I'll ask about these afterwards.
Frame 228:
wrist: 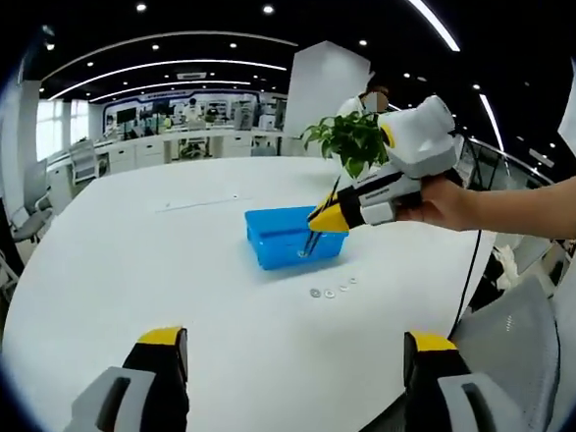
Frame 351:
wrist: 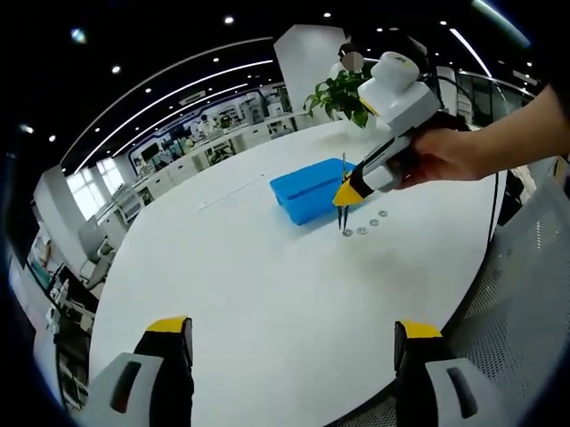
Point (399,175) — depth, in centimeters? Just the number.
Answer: 17
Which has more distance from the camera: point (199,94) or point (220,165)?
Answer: point (199,94)
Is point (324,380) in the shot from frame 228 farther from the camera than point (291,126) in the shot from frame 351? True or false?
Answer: False.
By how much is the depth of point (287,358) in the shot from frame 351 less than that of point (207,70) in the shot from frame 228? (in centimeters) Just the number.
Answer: 369
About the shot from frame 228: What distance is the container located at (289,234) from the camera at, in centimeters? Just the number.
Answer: 43
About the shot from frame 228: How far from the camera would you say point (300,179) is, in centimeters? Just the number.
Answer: 81
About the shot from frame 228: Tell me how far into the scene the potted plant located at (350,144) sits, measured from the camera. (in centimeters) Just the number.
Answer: 68
